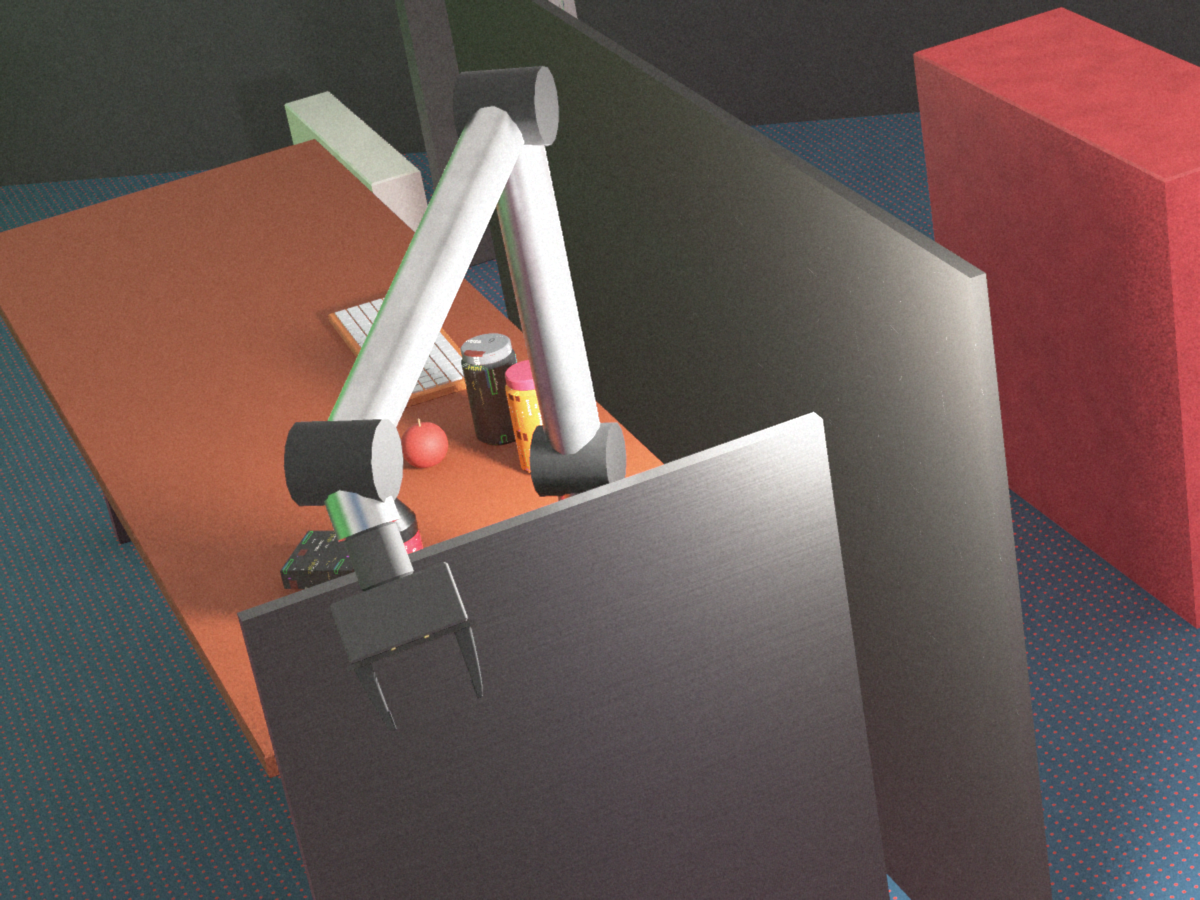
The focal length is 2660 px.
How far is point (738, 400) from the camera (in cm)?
392.8
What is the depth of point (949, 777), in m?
3.618
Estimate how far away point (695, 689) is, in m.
2.924
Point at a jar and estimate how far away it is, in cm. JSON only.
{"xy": [489, 386], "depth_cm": 347.0}
